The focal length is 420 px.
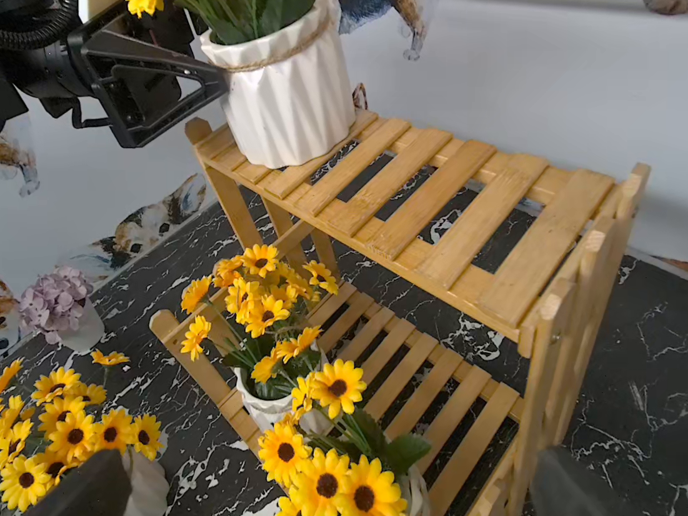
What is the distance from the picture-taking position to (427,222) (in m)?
0.22

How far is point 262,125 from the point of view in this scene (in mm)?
263

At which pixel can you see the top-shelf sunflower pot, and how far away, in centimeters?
(293, 109), 25.7 centimeters

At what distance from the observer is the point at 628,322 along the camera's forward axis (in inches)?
18.26

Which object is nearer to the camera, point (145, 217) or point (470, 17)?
point (470, 17)

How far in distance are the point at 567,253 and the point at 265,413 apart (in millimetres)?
293

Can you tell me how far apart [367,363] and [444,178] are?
281mm

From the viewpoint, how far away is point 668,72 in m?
0.40

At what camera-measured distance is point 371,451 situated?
324 mm

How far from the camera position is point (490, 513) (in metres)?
0.25

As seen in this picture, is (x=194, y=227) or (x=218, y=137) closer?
(x=218, y=137)

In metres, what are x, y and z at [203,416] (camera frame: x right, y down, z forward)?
(-0.166, 0.172, 0.499)

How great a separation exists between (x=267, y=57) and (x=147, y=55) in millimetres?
70

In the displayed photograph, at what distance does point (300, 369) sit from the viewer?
37.5 centimetres

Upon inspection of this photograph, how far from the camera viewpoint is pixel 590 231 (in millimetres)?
181

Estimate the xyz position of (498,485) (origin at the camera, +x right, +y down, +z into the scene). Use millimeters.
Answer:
(85, 116, 243)

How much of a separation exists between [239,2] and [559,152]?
1.490 feet

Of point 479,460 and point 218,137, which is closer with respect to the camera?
point 218,137
